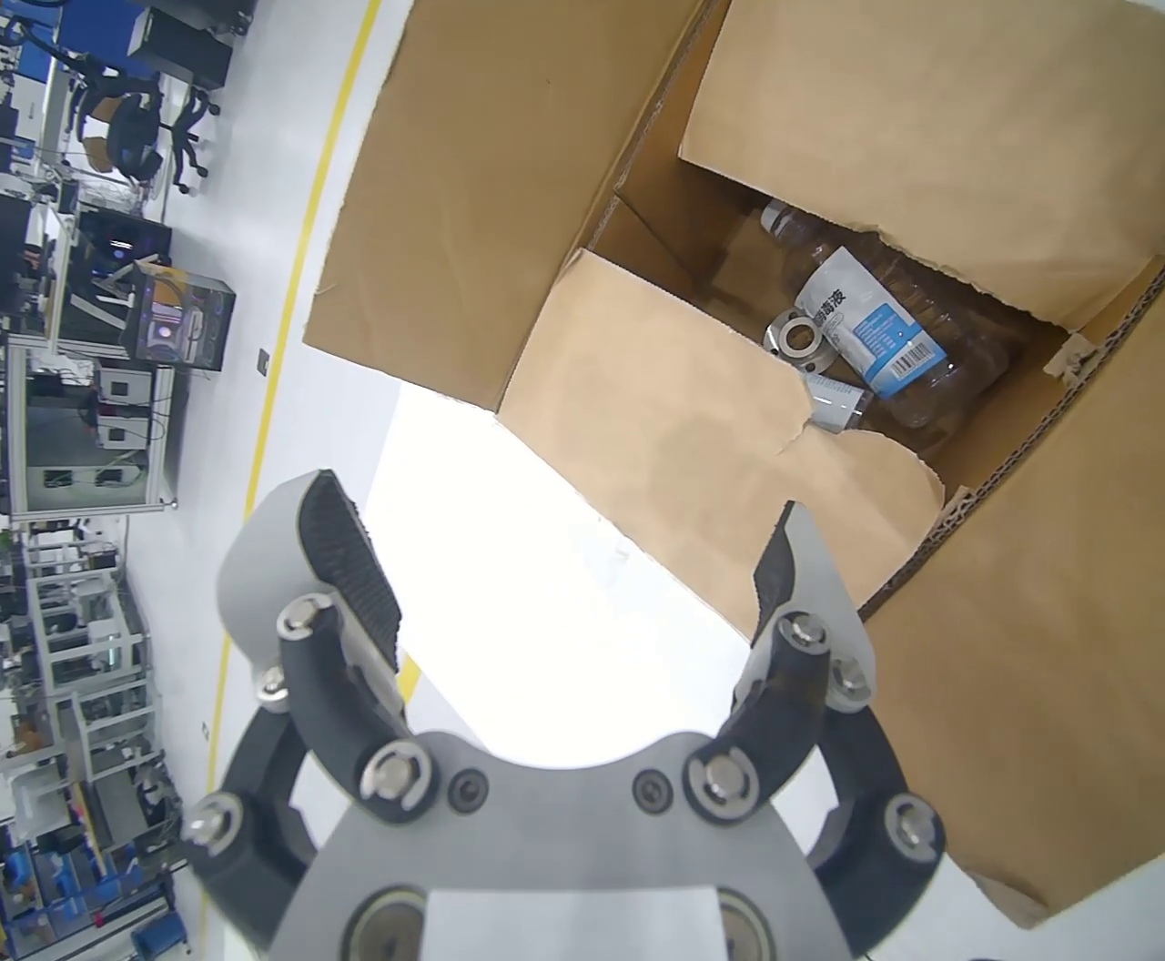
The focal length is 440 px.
[request] Guess the length of the blue-white label. Roughly is fine. Use a full sentence.
[reply] Tip to tip, the blue-white label measures about 9 cm.
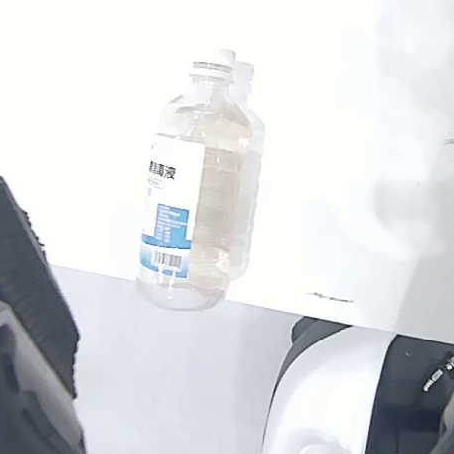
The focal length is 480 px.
[request] Guess the length of the white label near x=173, y=160. Roughly is fine. Use a full sentence.
[reply] Tip to tip, the white label near x=173, y=160 measures about 9 cm.
